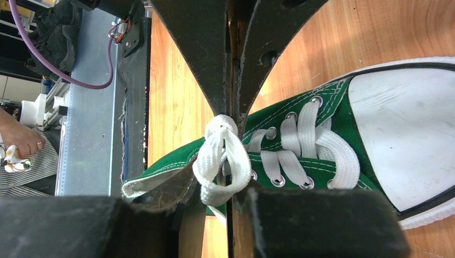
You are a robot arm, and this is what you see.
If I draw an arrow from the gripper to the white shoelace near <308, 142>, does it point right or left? Right
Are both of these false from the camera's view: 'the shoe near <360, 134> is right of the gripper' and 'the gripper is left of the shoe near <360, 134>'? No
